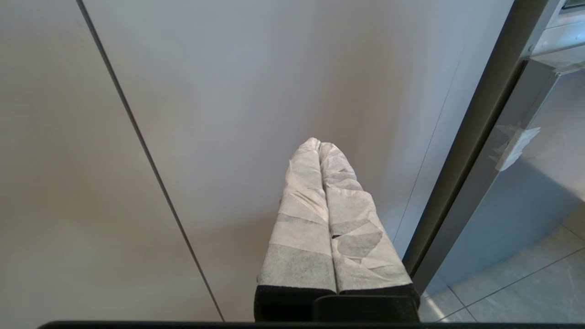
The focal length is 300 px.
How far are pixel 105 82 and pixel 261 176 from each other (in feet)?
0.70

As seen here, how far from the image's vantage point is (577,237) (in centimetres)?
107.3

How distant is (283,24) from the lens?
0.982 ft

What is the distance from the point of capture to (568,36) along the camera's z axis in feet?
1.53

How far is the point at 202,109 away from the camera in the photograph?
0.32 metres

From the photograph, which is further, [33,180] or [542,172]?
[542,172]

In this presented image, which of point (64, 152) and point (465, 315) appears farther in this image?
point (465, 315)

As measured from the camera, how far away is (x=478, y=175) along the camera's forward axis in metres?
0.59

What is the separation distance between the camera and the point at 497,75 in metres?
0.49

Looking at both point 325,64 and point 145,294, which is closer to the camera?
point 325,64

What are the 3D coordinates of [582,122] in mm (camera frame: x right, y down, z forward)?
(521, -77, 525)

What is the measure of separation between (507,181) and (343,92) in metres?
0.41

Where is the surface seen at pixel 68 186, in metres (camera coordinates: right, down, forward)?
(-0.232, 0.022, 0.318)

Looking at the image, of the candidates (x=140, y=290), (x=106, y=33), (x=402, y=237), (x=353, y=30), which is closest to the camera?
(x=106, y=33)

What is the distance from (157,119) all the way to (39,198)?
15.0cm

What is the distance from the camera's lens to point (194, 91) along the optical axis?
1.002ft

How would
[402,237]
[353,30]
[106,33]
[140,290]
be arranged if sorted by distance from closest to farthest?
[106,33]
[353,30]
[140,290]
[402,237]

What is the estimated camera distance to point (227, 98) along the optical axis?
326 millimetres

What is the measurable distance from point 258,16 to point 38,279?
1.368ft

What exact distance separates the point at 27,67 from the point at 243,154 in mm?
216

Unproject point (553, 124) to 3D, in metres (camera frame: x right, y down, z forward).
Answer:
(0.440, -0.068, 0.491)

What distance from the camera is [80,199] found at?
1.091ft

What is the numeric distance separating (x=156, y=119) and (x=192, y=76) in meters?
0.06
